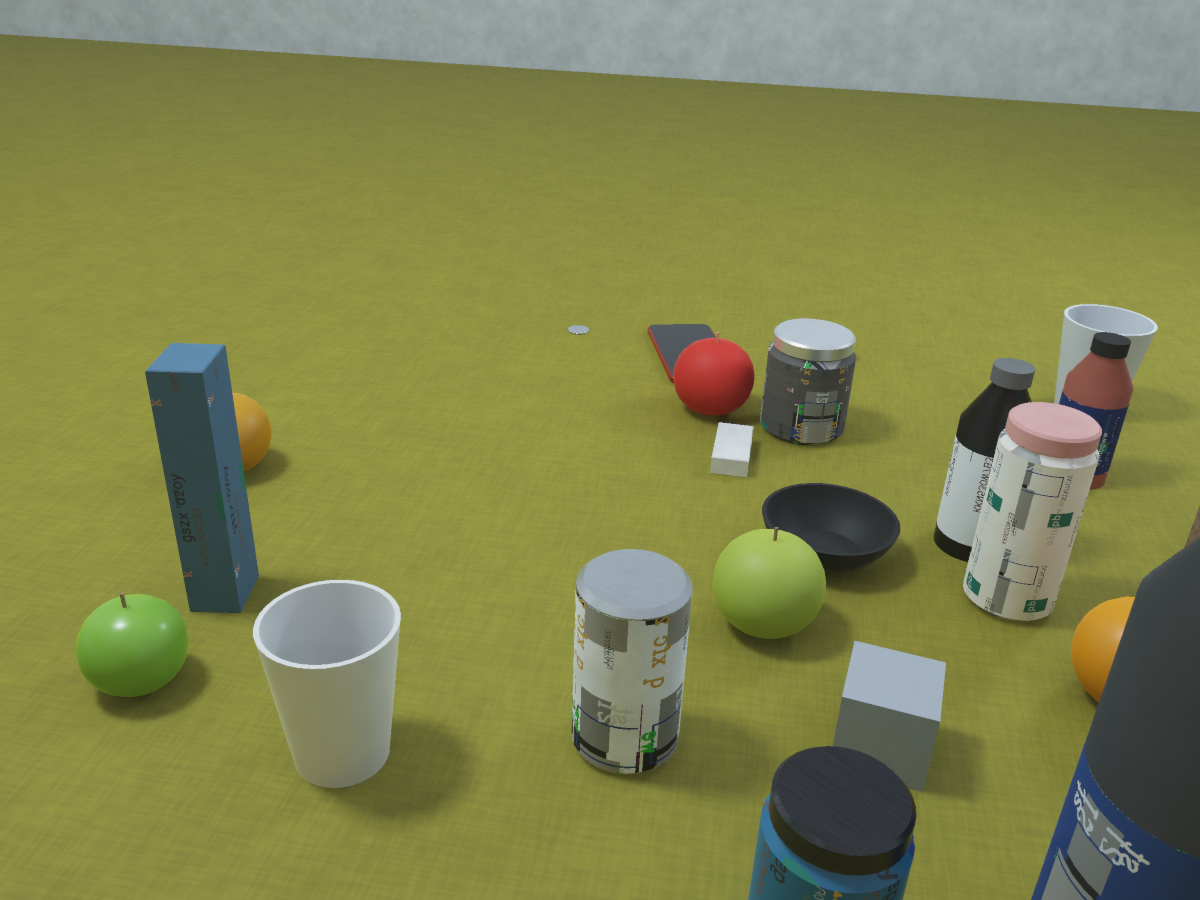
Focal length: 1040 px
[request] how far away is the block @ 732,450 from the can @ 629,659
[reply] About 406 mm.
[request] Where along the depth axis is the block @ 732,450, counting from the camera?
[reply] About 948 mm.
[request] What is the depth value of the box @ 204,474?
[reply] About 687 mm.
